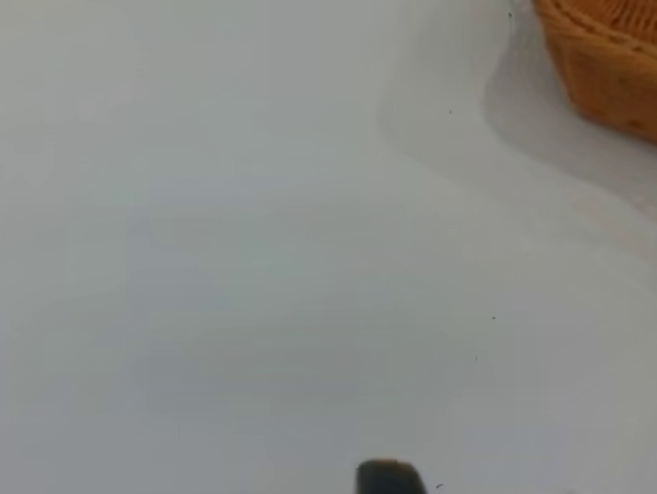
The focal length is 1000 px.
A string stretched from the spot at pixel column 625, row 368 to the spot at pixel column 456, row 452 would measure 9.7 centimeters.
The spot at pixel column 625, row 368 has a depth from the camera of 51.6 centimeters.
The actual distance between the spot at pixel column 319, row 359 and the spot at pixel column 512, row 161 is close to 16.3 centimeters.
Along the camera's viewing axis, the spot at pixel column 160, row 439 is 49.5 centimeters out.
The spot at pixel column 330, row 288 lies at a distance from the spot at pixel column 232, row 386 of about 7.6 centimeters.
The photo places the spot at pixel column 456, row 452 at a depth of 49.4 centimeters.
